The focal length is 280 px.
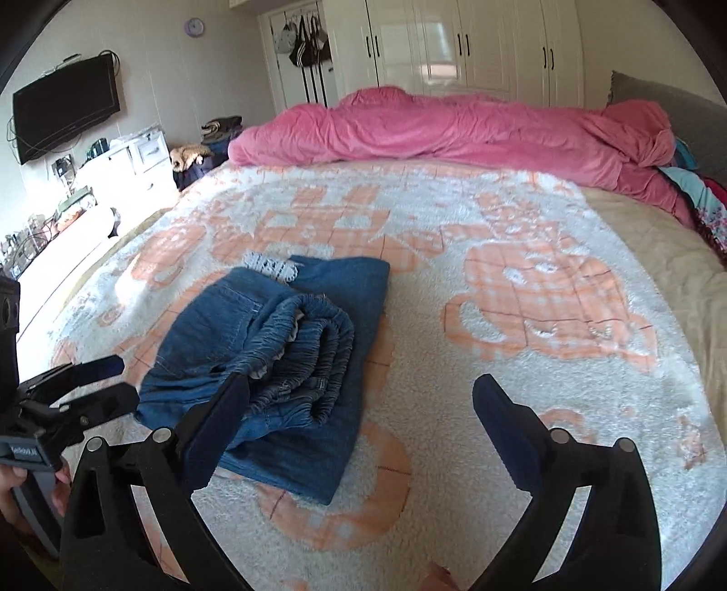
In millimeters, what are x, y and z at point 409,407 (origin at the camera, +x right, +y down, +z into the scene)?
(34, 77, 185)

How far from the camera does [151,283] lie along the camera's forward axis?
1.157ft

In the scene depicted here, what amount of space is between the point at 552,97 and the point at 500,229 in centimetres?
260.7

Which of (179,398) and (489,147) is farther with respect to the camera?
(489,147)

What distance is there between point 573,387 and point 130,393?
0.302 metres

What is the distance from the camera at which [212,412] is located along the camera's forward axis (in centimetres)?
7.8

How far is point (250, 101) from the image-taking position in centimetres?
228.1

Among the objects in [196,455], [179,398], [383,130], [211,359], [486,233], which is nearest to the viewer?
[196,455]

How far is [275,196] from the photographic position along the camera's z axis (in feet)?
1.741

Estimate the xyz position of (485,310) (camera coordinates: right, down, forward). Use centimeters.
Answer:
(11.6, 1.1, 24.2)

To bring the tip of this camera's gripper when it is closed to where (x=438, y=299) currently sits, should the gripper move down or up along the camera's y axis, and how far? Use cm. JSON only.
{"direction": "up", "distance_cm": 3.6}

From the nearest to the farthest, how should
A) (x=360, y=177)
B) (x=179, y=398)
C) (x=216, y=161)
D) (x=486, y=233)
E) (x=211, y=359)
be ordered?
(x=179, y=398) → (x=211, y=359) → (x=486, y=233) → (x=360, y=177) → (x=216, y=161)

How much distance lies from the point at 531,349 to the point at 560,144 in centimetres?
68.5

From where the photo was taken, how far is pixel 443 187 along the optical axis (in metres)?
0.476

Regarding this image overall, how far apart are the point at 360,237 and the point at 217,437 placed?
316mm

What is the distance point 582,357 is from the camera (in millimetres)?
180

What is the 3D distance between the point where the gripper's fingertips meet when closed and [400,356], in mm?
96

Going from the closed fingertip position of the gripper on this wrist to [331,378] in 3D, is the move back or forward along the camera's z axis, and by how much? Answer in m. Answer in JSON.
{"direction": "forward", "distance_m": 0.054}

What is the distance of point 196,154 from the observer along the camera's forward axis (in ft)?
4.642

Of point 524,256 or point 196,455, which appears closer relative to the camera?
point 196,455

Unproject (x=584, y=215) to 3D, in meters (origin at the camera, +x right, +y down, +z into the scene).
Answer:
(0.396, -0.148, 0.359)

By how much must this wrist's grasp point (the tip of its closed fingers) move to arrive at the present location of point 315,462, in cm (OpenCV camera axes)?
(-2.8, 6.1, 1.5)

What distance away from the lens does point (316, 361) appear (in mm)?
182

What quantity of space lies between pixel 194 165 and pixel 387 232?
168.1 centimetres

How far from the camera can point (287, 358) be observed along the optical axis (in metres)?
0.178

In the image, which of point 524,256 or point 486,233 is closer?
point 524,256

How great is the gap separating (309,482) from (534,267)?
1.001ft
